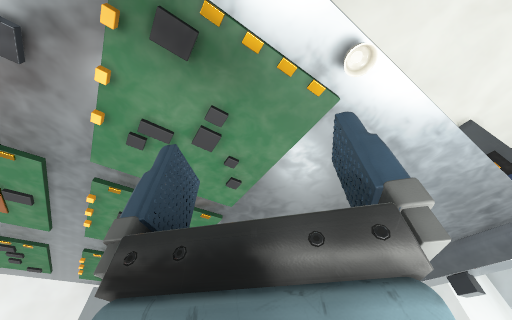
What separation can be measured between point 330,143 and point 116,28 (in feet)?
1.69

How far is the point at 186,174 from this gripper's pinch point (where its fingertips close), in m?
0.05

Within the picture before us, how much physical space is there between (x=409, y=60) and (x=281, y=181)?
3.968 ft

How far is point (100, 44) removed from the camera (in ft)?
1.22

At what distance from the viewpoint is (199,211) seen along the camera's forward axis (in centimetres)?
75.1

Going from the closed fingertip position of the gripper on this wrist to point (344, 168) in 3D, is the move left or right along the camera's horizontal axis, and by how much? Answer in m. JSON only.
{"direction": "right", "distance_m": 0.046}

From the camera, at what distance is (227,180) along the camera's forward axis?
2.041ft

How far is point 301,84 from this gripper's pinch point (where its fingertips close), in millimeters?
331

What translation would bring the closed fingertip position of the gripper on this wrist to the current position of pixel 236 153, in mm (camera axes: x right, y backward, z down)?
(-54, -412, -13)

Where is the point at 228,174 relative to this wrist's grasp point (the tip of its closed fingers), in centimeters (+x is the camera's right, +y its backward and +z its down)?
(-8.3, -47.1, 4.8)

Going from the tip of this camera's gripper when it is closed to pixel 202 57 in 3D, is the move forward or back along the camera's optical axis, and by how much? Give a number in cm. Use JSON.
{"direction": "forward", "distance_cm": 24.1}

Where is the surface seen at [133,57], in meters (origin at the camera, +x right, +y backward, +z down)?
(-0.225, -0.370, -0.188)

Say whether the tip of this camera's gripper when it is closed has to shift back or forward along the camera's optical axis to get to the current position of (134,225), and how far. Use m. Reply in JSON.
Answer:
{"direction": "back", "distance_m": 0.046}

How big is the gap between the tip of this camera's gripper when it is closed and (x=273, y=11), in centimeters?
32.4

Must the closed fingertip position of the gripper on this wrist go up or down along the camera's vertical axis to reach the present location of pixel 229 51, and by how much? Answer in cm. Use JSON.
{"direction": "up", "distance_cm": 19.2}

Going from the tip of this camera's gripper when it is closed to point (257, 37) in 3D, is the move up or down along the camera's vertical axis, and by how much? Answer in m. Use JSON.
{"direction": "up", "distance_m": 0.207}

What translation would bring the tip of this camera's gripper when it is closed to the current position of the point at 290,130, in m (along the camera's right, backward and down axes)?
(0.083, -0.362, -0.067)

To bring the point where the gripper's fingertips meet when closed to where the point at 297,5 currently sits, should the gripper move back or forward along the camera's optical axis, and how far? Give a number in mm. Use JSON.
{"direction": "forward", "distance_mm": 204}

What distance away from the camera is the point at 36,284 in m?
2.04

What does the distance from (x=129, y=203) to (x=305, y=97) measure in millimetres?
406
